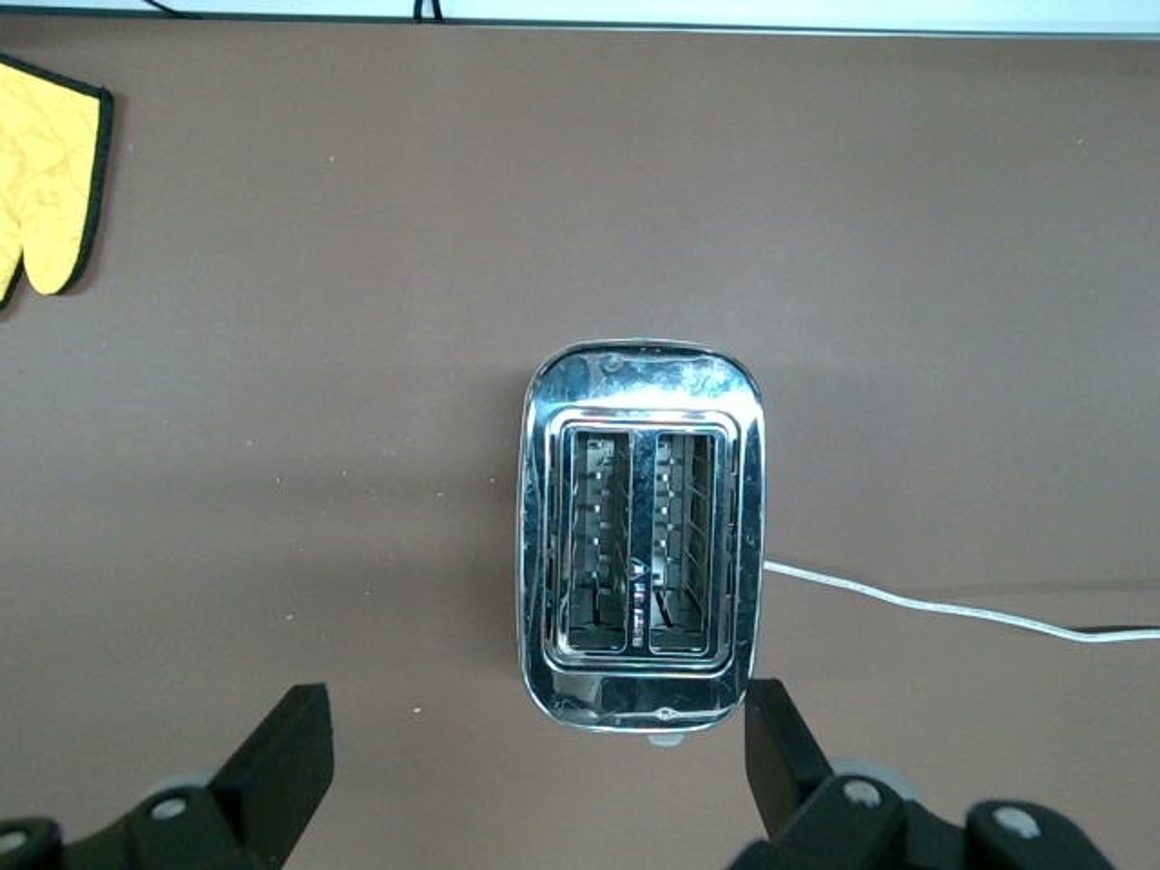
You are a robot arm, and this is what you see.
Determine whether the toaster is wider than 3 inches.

yes

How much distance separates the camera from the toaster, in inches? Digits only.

17.4

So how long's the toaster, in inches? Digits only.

9.7

